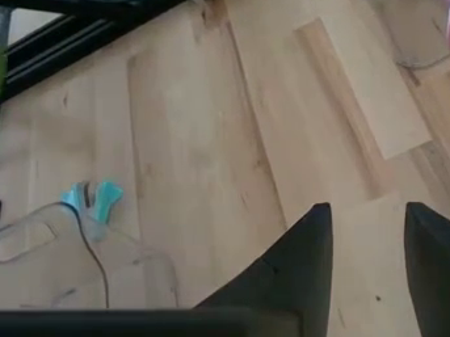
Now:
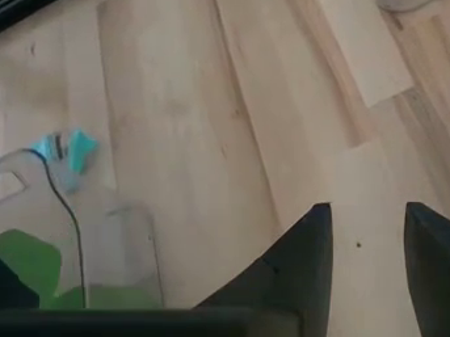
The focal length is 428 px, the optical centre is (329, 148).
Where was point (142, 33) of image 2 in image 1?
[169, 86]
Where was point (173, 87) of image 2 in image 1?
[198, 138]
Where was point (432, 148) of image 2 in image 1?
out of view
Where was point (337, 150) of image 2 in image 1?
[357, 202]
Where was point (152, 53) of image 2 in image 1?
[178, 105]
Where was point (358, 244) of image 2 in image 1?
[378, 298]
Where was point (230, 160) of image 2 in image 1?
[251, 211]
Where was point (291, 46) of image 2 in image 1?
[311, 100]
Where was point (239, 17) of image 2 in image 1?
[261, 72]
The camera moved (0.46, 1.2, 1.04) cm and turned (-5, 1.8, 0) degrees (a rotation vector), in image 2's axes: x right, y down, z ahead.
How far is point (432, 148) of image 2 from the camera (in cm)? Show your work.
Match in image 1: out of view, so can't triangulate
Depth by eye ~ 30.5 cm
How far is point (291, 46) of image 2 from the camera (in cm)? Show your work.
Match in image 1: (311, 100)
Lens distortion: small
Without the rotation = (311, 100) rotated by (5, -1.8, 0) degrees = (297, 62)
Disparity in y = 62 - 46 = 16 px
Pixels from centre = 62 - 148 = -86 px
Depth = (focal length * move down - pixels from centre * move ahead) / disparity = (428 * 1.2 - (-86) * 1.04) / 16 = (513.6 - (-89.44)) / 16 = 603.04 / 16 = 37.7 cm
